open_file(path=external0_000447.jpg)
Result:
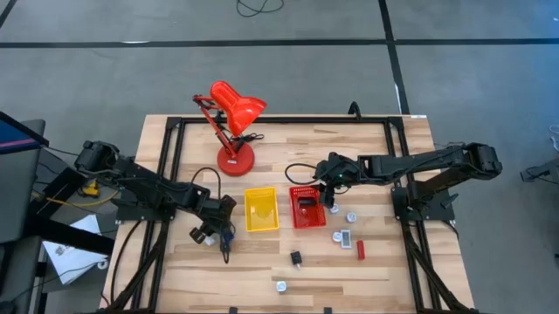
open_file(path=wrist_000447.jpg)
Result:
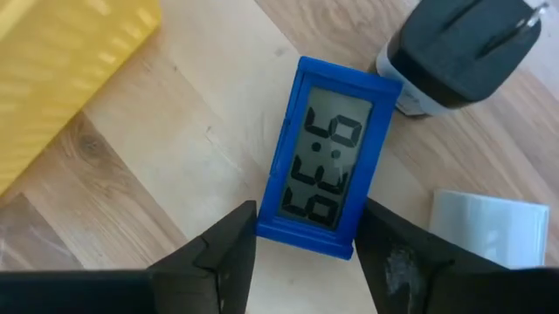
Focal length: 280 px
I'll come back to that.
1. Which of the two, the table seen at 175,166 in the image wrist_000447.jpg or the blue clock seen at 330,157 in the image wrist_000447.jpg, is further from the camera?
the table
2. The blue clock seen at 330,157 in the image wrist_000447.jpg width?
3 cm
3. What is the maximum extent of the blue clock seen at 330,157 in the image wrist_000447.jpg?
6 cm
